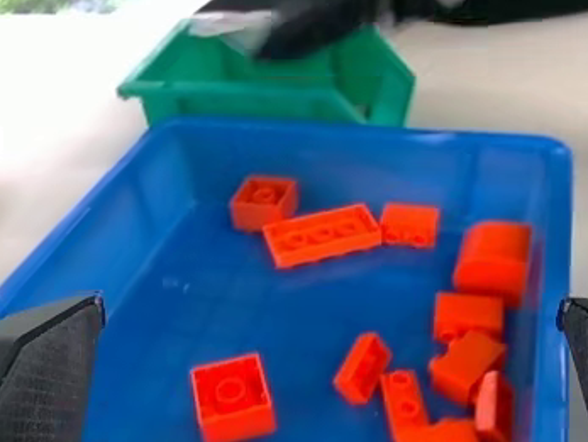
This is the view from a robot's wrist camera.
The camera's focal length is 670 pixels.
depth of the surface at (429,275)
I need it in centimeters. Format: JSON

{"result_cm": 34.7}

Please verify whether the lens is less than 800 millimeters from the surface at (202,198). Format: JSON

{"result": true}

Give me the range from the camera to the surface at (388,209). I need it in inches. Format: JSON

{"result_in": 14.7}

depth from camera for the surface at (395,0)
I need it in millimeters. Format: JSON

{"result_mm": 352}

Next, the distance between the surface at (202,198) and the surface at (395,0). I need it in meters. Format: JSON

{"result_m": 0.161}

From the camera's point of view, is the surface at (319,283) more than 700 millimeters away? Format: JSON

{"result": false}

